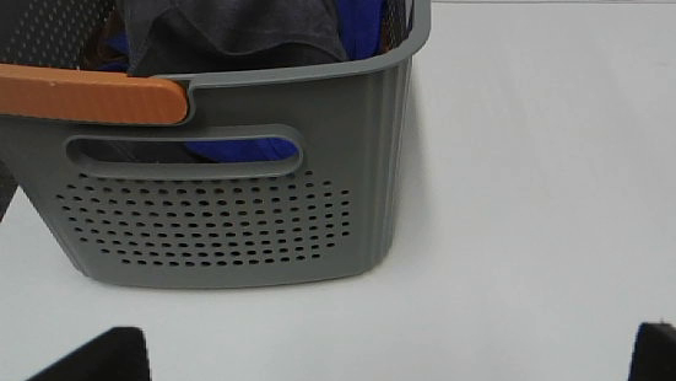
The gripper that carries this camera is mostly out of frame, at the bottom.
Along where the gripper points, the separation between its tips and the grey perforated basket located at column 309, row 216 is 245 millimetres.
The horizontal offset in the image from the tool tip to the grey perforated basket is 46 millimetres left.
